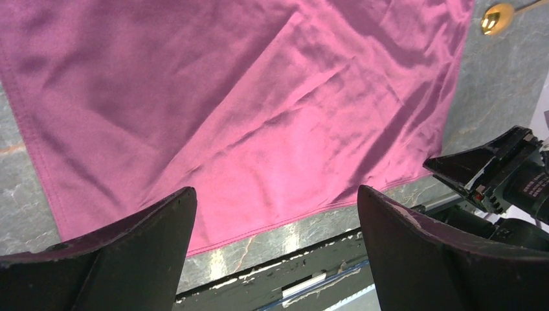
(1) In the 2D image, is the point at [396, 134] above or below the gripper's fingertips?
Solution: above
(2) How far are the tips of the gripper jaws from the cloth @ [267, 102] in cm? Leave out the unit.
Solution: 13
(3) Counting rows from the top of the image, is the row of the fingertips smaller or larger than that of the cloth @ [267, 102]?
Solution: larger
